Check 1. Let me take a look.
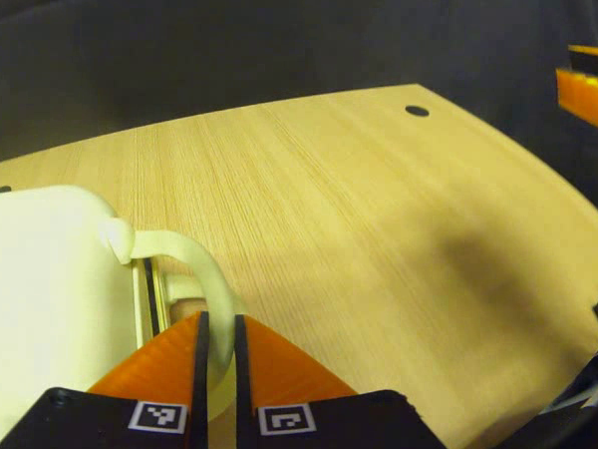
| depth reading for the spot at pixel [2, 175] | 394 mm. |
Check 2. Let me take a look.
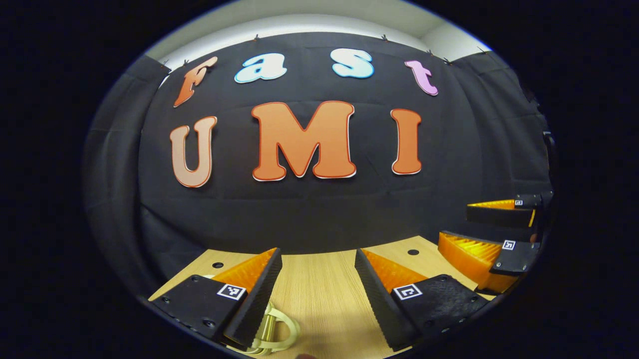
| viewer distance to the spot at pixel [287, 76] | 495 mm. |
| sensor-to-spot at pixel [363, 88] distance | 526 mm. |
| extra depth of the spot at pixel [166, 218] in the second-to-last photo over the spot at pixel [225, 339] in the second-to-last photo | 238 mm. |
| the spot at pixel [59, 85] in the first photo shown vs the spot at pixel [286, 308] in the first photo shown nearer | The spot at pixel [286, 308] in the first photo shown. |
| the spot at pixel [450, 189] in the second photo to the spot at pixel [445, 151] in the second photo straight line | 230 mm. |
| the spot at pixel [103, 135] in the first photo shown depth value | 501 mm. |
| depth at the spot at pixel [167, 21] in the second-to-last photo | 375 mm. |
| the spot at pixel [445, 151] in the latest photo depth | 597 mm. |
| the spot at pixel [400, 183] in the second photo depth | 610 mm. |
